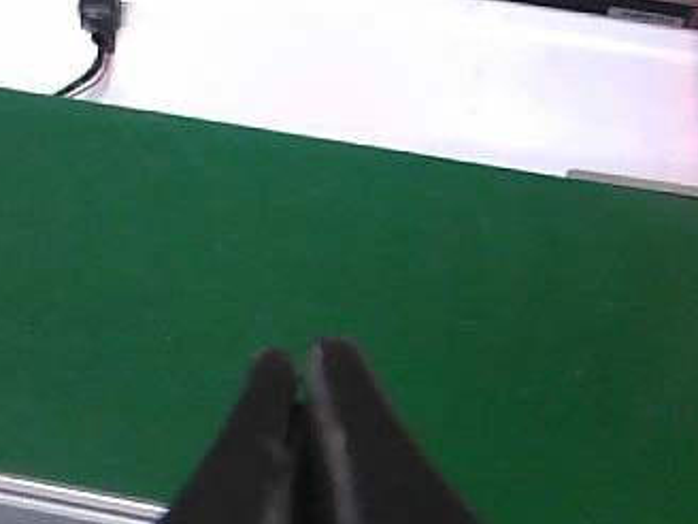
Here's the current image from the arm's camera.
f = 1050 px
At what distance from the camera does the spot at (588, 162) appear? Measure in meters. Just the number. 0.482
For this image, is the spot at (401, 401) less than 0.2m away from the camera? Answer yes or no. No
